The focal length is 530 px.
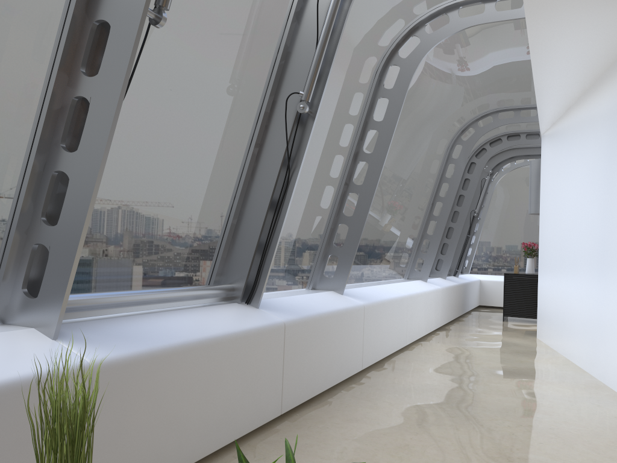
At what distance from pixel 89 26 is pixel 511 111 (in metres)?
6.95

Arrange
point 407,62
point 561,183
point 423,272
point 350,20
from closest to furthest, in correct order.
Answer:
point 350,20, point 407,62, point 561,183, point 423,272

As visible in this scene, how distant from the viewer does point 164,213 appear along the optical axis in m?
2.86

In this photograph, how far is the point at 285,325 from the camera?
11.0 feet

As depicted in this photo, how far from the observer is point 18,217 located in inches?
81.3

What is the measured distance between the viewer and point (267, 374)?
3160 mm

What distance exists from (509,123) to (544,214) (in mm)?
1391

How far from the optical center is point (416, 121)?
617cm

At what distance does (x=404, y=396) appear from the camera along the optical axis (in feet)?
13.4

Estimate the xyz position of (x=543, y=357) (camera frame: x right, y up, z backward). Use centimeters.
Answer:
(266, -142, -606)

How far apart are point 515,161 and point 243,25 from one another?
950 cm

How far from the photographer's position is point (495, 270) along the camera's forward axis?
40.7ft

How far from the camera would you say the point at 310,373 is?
12.2 ft

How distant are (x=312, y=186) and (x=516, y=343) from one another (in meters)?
4.22

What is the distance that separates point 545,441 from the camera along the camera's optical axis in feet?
10.5

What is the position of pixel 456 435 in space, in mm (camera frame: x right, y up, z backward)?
(897, -1237, -3242)

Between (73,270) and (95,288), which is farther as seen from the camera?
(95,288)

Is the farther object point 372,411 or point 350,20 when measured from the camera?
point 350,20

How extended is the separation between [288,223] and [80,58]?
7.58 feet

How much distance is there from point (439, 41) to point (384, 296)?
2.50 metres

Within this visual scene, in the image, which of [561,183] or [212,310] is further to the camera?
[561,183]

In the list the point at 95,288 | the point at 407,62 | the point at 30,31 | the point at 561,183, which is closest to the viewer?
the point at 30,31

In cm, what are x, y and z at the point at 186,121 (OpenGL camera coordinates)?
(-64, 57, -279)
